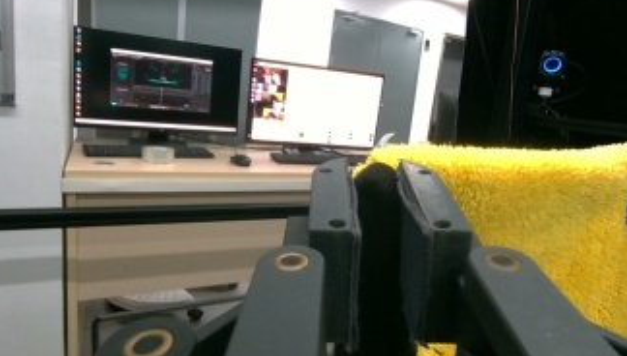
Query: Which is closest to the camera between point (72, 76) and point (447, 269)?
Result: point (447, 269)
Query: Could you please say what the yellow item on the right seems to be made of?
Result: It seems to be made of soft, fluffy fabric.
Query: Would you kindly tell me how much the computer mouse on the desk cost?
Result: I'm afraid the price of the mouse can't be told from a photo.
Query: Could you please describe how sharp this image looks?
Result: Somewhat soft and grainy
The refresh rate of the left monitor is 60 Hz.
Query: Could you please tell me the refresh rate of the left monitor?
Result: 60 Hz
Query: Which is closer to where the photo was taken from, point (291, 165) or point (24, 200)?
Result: point (24, 200)
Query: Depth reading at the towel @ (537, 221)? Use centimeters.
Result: 15cm
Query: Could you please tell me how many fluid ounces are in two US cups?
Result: There are 16 US fluid ounces in two US cups.
